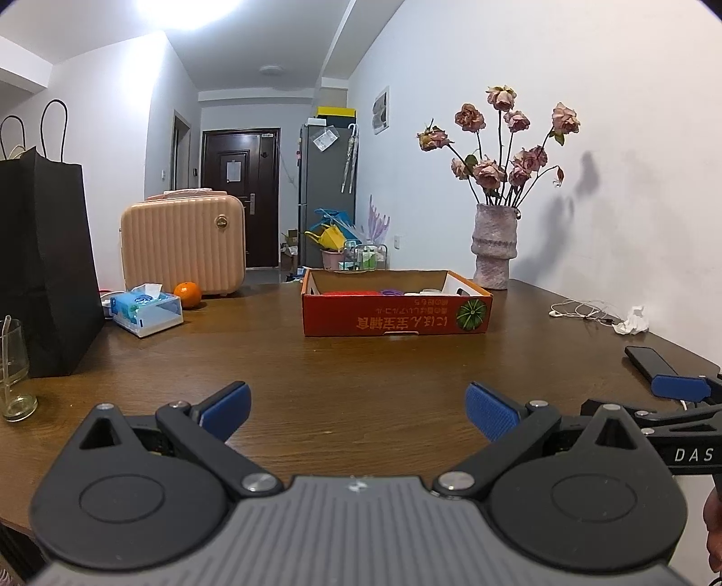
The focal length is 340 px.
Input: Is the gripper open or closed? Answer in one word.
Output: Open
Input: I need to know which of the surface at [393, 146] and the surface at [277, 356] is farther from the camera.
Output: The surface at [393, 146].
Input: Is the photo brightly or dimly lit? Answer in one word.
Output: Brightly
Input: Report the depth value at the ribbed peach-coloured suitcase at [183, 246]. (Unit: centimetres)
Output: 67.5 cm.
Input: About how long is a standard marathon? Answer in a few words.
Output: About 42.2 kilometres
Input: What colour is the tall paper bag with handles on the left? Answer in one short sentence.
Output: The paper bag is black.
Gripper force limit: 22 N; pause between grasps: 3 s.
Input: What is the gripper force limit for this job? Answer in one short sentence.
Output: The gripper force limit is 22 N.
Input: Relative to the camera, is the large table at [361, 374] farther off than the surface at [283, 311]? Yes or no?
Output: No.
